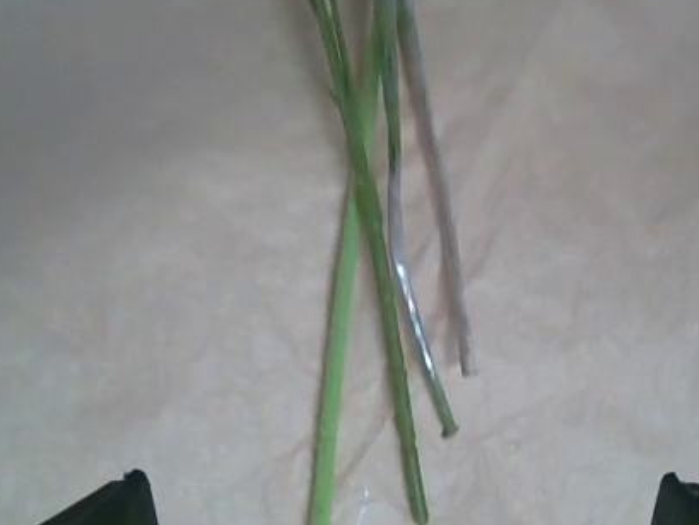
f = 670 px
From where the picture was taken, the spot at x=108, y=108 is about 25 cm away.
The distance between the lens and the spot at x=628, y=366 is 29 cm.
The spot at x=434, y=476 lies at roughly 27 cm from the camera.
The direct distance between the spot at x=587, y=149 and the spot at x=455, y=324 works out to 10 cm.
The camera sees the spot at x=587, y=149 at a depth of 29 cm.
